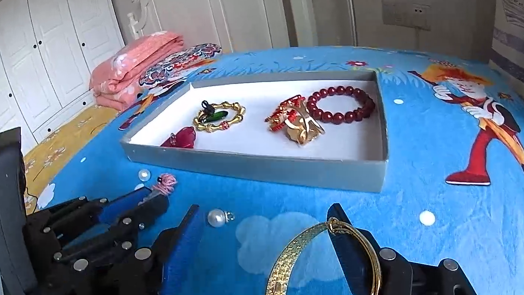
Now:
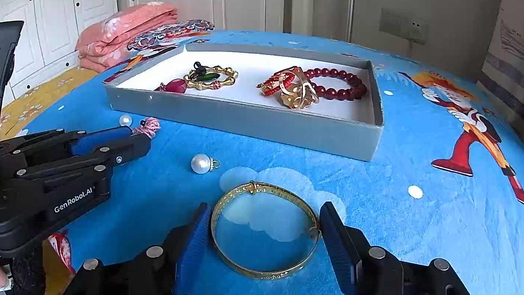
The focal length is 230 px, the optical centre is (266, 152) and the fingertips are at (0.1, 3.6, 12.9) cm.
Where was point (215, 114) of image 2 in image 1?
[226, 164]
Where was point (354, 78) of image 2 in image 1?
[361, 93]
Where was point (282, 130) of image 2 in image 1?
[290, 173]
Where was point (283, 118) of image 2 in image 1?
[289, 165]
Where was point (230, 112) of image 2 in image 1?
[239, 162]
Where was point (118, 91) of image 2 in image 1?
[132, 147]
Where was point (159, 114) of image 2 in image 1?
[175, 165]
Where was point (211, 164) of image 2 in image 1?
[226, 217]
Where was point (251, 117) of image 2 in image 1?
[260, 165]
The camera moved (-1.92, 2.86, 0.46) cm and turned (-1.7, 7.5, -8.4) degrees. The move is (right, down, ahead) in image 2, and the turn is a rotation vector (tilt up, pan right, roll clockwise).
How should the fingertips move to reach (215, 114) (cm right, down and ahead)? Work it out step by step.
In image 1: (226, 164)
Lens distortion: small
With the camera's turn undone = (226, 164) rotated by (1.7, -7.5, 8.4) degrees = (193, 149)
Shift in y = 149 - 114 = 35 px
Pixels from centre = 149 - 152 = -3 px
Depth = (focal length × move down - pixels from centre × move ahead) / shift = (230 × 2.86 - (-3) × 0.46) / 35 = (657.8 - (-1.38)) / 35 = 659.18 / 35 = 18.8 cm
Right of the camera ≈ -4.3 cm
Down from the camera ≈ -3.2 cm
From the fingertips = (right, down, depth) - fingertips = (-4.3, -3.2, 18.8) - (0.1, 3.6, 12.9) = (-4.4, -6.8, 5.9) cm
Is that point where the fingertips would close? no
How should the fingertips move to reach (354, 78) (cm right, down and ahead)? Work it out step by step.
In image 1: (361, 93)
Lens distortion: too large to triangulate
Depth ≈ 25.7 cm
Right of the camera ≈ 10.8 cm
Down from the camera ≈ -9.1 cm
From the fingertips = (right, down, depth) - fingertips = (10.8, -9.1, 25.7) - (0.1, 3.6, 12.9) = (10.7, -12.7, 12.8) cm
Is that point where the fingertips would close? no
